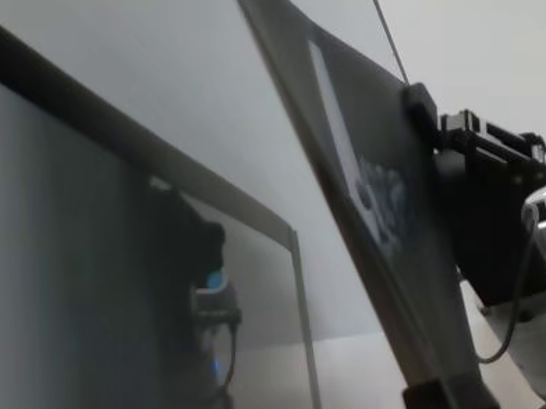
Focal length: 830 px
Query: Quick sanity check: the point at (61, 73) more than 10 cm out from the camera?
Result: Yes.
Query: Estimate the distance from the camera to the point at (499, 18). In centimeters, please.
Result: The depth is 159.5 cm.
Query: I'd like the distance from the camera to the point at (31, 138). In centimeters, please.
Result: Estimated at 20.6 cm.
Query: The point at (67, 195) is how far from the point at (499, 18) (centimeters)?
Result: Best guess: 149.6 cm.
Query: Let me know the depth of the point at (67, 195). In centimeters, please.
Result: Roughly 21.7 cm.
Query: Distance of the point at (211, 244) from the lens (centimeters)?
Result: Approximately 31.2 cm.
Query: Range to the point at (18, 20) (centimeters)?
Result: Depth: 21.5 cm.
Query: The point at (87, 299) to the point at (31, 138), how far (centimeters)?
Result: Approximately 4.3 cm.
